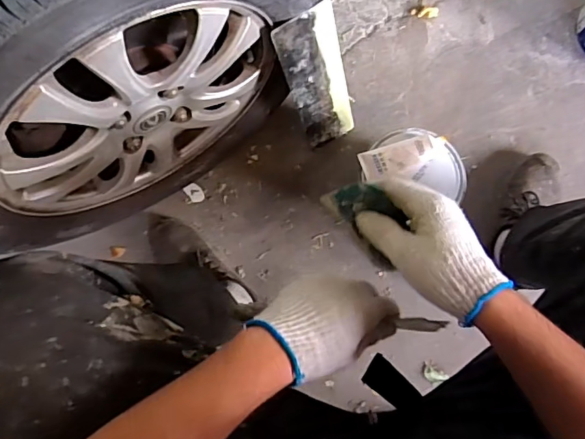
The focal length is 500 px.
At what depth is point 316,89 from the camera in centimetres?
73.5

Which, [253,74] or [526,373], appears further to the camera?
[253,74]

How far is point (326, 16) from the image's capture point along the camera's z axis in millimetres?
624

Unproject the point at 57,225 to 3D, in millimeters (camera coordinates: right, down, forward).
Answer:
(-314, 6, 702)

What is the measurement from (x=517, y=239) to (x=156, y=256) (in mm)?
550

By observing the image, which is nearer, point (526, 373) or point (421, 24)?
point (526, 373)

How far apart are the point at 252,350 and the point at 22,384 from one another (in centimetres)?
16.2

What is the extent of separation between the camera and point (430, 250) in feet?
1.244

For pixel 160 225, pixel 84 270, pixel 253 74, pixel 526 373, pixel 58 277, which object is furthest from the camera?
pixel 160 225

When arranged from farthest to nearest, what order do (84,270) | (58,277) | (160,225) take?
(160,225) > (84,270) > (58,277)

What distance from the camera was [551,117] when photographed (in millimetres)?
882

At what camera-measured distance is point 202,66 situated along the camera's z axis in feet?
1.956

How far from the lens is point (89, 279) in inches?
18.20

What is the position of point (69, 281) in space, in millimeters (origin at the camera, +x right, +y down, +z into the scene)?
(-178, 49, 421)

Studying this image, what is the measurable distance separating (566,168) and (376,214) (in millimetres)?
590

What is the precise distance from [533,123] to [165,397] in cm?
79.3

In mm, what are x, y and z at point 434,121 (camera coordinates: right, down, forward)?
(256, -175, 871)

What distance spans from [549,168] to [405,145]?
290 mm

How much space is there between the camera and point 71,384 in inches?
15.42

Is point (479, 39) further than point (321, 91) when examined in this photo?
Yes

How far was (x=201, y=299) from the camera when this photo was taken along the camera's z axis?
629 millimetres

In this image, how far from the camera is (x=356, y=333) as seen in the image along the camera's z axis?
429mm

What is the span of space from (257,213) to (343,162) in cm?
17.4
